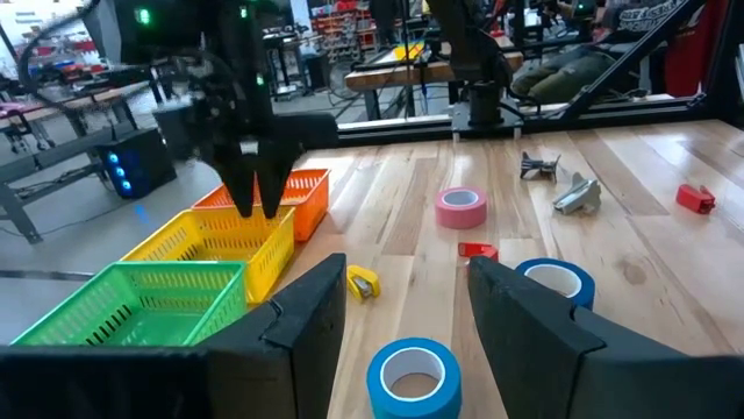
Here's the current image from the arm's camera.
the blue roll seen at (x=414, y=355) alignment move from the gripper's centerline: 1.7 cm right and 12.8 cm down
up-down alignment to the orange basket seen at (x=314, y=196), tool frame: 8.6 cm down
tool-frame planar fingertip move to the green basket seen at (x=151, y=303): 23.3 cm left and 15.6 cm down
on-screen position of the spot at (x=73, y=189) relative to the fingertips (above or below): above
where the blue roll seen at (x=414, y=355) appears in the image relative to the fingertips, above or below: below
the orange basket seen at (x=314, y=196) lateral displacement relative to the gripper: 8.7 cm left
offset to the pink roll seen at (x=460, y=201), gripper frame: 9.5 cm right, 9.0 cm down and 34.4 cm forward
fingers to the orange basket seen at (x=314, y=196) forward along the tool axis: 35.4 cm
